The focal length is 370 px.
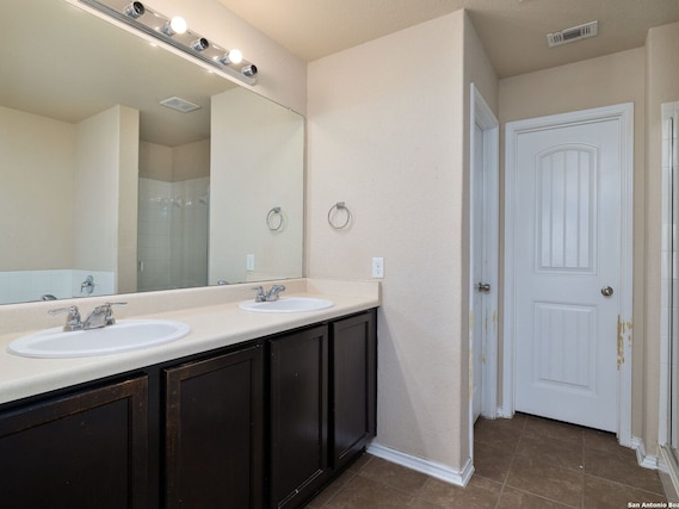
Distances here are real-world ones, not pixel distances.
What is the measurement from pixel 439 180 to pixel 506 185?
3.16 ft

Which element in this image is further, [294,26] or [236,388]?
[294,26]

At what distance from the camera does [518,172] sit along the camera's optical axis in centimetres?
259

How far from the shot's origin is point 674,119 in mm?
1931

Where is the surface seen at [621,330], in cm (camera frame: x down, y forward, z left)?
(48, 227, -176)

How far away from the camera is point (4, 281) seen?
4.32 ft

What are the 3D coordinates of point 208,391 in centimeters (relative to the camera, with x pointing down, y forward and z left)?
(45, 123, 43)

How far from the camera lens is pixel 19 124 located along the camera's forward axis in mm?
1357

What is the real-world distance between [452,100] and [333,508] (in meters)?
2.05

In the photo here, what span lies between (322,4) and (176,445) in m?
2.01

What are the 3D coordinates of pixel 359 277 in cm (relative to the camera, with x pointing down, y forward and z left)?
(14, 221, -12)

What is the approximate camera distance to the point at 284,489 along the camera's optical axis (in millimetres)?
1524

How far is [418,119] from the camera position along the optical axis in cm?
200

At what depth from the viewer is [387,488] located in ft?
5.99

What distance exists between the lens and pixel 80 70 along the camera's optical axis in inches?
60.4

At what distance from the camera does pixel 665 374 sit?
192 cm

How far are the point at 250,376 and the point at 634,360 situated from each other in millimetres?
2286

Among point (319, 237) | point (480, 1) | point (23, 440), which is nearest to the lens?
point (23, 440)

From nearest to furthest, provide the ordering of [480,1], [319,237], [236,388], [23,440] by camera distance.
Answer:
1. [23,440]
2. [236,388]
3. [480,1]
4. [319,237]

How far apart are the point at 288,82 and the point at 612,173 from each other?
212cm

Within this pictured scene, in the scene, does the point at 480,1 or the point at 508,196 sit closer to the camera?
the point at 480,1

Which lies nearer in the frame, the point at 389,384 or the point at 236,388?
the point at 236,388

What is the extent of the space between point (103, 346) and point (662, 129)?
285 cm
